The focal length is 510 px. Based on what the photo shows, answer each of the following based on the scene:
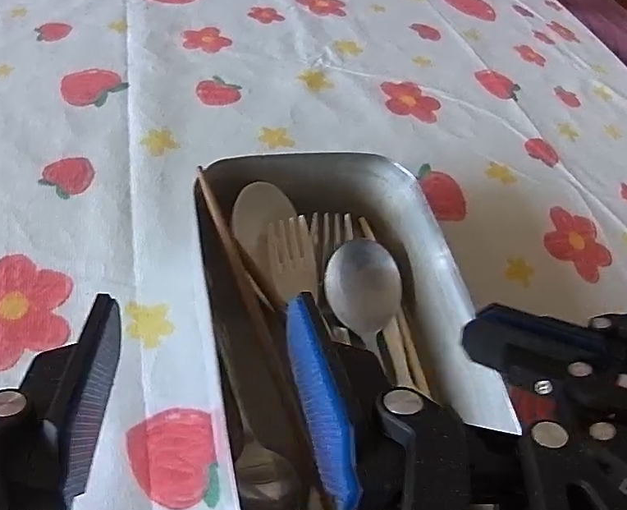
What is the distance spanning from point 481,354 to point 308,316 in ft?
0.296

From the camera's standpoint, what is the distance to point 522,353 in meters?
0.162

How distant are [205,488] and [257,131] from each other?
24.0 cm

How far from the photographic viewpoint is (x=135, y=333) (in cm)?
24.2

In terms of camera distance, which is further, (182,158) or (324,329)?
(182,158)

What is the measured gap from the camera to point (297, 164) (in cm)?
26.8

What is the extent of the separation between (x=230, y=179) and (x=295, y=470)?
14.5 centimetres

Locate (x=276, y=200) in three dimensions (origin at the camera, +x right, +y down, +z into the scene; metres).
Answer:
(-0.020, -0.029, 0.271)

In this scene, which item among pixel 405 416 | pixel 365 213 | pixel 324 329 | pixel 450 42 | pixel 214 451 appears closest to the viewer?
pixel 405 416

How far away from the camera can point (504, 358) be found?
0.545 ft

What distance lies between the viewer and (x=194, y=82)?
1.208ft

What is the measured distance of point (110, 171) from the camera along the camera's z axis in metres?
0.298

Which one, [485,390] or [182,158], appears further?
[182,158]

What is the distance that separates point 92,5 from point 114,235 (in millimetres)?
289

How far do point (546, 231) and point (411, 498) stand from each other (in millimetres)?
333

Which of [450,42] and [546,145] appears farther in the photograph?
[450,42]

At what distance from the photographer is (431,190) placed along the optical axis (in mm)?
351

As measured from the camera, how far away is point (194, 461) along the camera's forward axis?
21.2 cm

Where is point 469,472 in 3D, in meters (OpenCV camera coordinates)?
(0.026, 0.035, 0.073)

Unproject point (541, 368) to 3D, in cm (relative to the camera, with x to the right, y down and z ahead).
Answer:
(7.7, 3.9, 15.5)

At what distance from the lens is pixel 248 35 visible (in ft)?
1.391

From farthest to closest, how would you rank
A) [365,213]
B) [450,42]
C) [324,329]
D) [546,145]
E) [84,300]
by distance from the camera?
1. [450,42]
2. [546,145]
3. [365,213]
4. [84,300]
5. [324,329]

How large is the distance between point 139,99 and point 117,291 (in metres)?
0.164
